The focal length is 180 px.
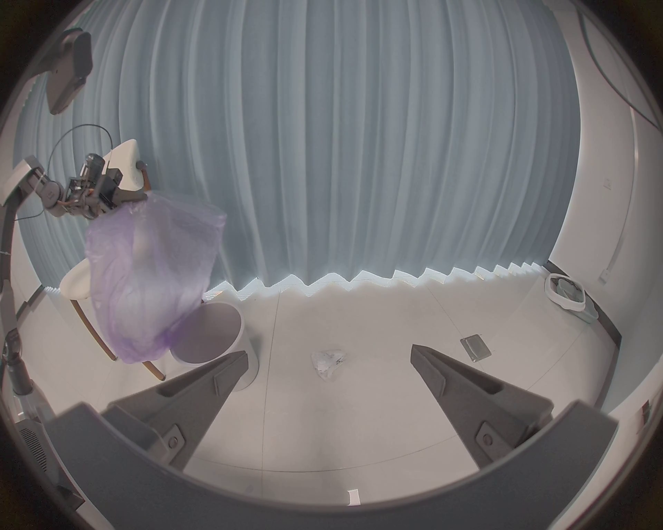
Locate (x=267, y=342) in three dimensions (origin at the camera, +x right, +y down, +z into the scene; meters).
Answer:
(-0.242, 0.296, 0.631)

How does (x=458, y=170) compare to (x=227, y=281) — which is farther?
(x=227, y=281)

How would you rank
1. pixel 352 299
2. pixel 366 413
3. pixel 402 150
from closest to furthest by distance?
pixel 366 413 < pixel 402 150 < pixel 352 299

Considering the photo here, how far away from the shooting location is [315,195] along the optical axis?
659 millimetres

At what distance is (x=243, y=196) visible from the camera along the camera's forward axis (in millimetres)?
646

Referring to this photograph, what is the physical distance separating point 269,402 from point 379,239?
0.763 m

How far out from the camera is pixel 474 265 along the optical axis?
34.35 inches

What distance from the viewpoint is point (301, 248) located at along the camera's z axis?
78.8cm

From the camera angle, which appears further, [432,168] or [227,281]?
[227,281]

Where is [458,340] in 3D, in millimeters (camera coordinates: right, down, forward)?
(499, 292, 570)

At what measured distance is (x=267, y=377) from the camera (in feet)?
1.689

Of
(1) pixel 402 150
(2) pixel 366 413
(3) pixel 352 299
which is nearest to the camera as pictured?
(2) pixel 366 413

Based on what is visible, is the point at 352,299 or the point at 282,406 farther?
the point at 352,299

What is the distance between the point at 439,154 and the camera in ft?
1.867

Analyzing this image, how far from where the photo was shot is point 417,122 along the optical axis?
0.503 meters

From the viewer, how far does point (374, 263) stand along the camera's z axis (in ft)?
2.868

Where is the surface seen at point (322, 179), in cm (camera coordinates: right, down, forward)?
(-3.1, -32.9, 64.4)

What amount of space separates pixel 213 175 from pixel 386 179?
2.189 feet

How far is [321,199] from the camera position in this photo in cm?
68.5

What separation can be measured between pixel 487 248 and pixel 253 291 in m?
1.313

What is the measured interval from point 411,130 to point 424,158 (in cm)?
12.3

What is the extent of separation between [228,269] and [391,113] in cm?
93.1

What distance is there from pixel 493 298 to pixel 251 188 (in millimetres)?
1230
